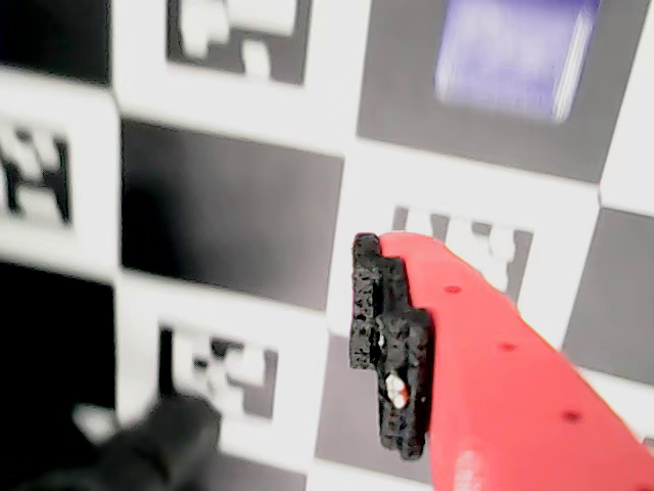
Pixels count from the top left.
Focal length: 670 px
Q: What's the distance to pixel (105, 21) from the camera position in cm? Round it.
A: From where the picture was taken, pixel (105, 21) is about 13 centimeters away.
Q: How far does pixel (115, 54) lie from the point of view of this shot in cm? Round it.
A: Looking through the camera, pixel (115, 54) is about 14 centimeters away.
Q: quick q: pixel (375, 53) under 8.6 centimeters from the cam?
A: nope
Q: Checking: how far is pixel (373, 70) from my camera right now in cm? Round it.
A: The estimated depth of pixel (373, 70) from the camera is 13 centimeters.
